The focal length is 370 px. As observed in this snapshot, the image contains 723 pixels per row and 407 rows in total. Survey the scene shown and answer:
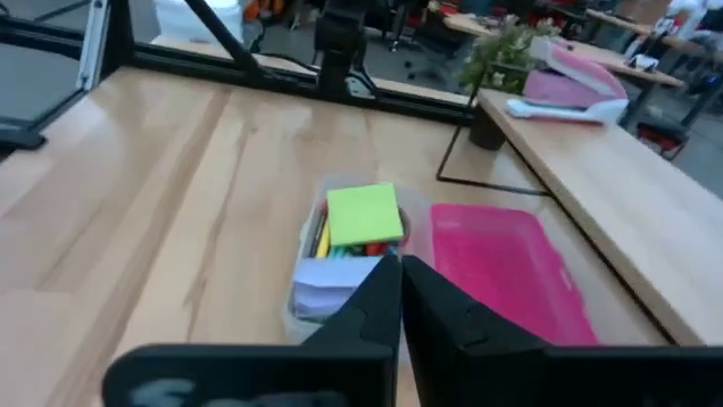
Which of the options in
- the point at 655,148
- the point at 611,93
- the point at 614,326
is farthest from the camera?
the point at 655,148

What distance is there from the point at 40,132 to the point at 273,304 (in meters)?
0.370

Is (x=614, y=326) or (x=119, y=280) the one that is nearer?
(x=119, y=280)

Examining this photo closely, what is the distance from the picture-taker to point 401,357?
0.308 metres

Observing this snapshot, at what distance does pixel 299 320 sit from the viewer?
0.289 metres

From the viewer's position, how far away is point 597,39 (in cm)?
357.3

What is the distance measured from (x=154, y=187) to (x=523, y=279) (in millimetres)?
427

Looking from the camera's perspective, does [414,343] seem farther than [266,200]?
No

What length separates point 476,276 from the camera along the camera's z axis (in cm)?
41.1

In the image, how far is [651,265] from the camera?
25.1 cm

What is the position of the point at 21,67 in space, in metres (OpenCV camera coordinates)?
(-0.505, -0.201, 0.542)

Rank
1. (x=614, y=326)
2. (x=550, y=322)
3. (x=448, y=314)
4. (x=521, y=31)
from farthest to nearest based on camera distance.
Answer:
1. (x=521, y=31)
2. (x=614, y=326)
3. (x=550, y=322)
4. (x=448, y=314)

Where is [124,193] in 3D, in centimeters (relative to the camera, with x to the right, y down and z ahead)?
(-25.5, -1.0, 39.3)

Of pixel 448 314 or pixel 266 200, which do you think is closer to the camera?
pixel 448 314

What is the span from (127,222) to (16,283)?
9.6 centimetres

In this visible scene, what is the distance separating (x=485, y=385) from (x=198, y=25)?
2246 mm

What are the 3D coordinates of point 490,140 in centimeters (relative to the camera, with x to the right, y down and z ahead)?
(24.0, -11.8, 68.2)

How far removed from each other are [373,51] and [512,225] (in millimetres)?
3653

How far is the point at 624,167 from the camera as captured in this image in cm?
37.6

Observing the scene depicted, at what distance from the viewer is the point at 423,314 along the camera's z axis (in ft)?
0.257

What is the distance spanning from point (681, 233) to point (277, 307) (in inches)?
13.63

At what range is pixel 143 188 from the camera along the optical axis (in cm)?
40.6

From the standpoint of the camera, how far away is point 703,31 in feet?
8.557
